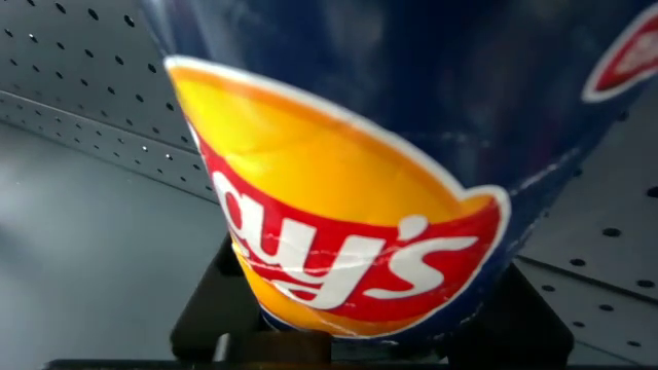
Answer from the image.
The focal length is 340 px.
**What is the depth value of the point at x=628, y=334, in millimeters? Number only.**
206

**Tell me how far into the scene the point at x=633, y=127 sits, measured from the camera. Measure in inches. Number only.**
4.9

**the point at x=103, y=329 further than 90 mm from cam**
yep

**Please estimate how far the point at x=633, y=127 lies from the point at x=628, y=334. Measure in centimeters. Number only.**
15.8

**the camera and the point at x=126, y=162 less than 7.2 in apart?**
nope

